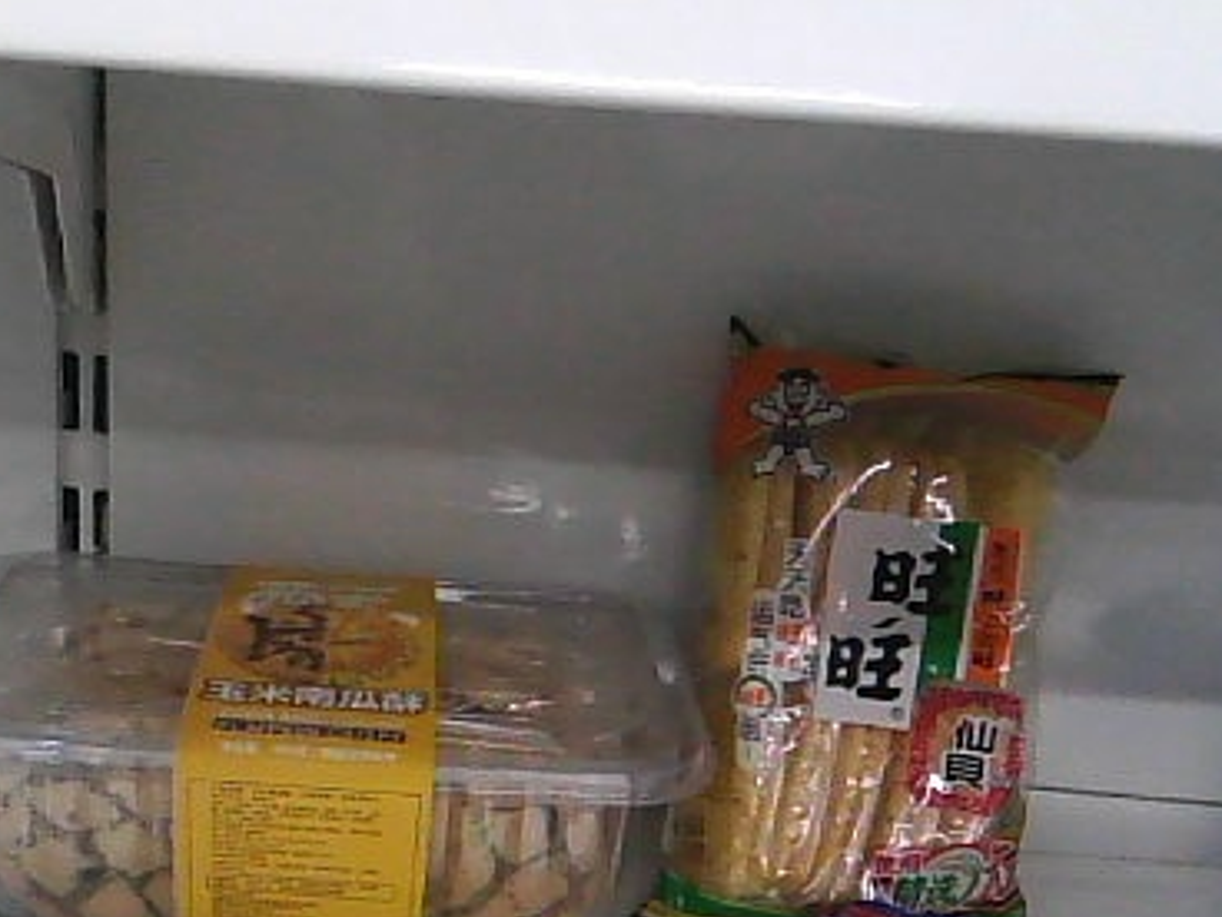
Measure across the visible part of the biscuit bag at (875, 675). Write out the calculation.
Physical span: about 17.7 cm
Edge pixels: (844, 897), (920, 371)
Span in pixels = sqrt((920 - 844)^2 + (897 - 371)^2) = 531 px
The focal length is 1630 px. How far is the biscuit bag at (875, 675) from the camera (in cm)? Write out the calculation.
Distance = focal length * physical span / span in pixels = 1630 * 17.7 / 531 = 54.3 cm
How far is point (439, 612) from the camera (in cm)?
56.0
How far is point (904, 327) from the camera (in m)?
0.564
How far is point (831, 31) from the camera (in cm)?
18.9
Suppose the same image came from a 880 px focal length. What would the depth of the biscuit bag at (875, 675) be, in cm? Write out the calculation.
Distance = focal length * physical span / span in pixels = 880 * 17.7 / 531 = 29.3 cm
